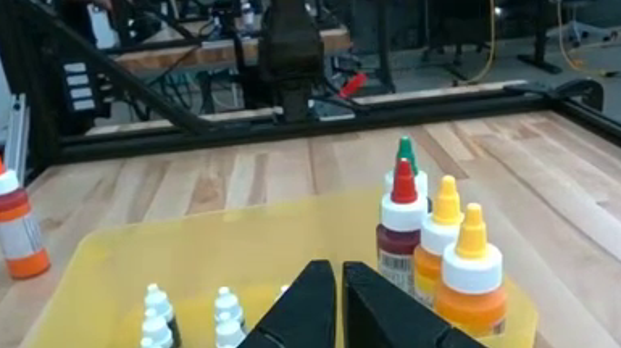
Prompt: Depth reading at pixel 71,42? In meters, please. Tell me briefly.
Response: Looks like 0.705 metres.

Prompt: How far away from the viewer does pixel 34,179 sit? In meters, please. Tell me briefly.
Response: That's 0.706 metres.

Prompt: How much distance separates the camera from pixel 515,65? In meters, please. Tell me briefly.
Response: It's about 4.691 metres away.

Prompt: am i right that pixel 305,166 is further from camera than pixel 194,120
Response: No

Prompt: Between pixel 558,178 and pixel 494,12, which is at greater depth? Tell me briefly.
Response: Pixel 494,12 is further away.

